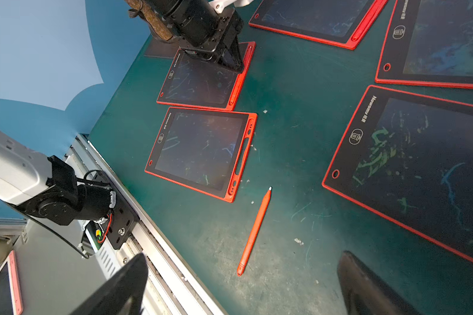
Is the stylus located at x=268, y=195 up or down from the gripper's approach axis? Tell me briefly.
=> It's down in the gripper's frame.
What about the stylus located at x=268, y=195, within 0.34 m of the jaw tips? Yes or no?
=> Yes
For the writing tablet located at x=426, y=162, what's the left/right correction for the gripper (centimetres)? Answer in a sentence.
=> The lateral shift required before the jaws line up with the writing tablet located at x=426, y=162 is 20.7 cm to the right.
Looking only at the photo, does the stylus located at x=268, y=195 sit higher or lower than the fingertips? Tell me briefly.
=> In the photo, the stylus located at x=268, y=195 appears higher than the fingertips.
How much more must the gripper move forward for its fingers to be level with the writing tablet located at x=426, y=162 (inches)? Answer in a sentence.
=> The approach depth from the fingertips to the writing tablet located at x=426, y=162 is about 5.2 in.
